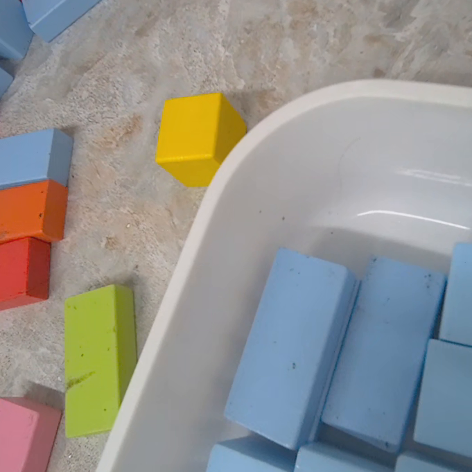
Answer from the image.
Toward the green brick at (x=100, y=314): must the blue block at (x=303, y=314) shift left or right in the frame?
A) right B) left
B) left
Quick one: the blue block at (x=303, y=314) wider than 6.6 centimetres?
A) No B) Yes
A) No
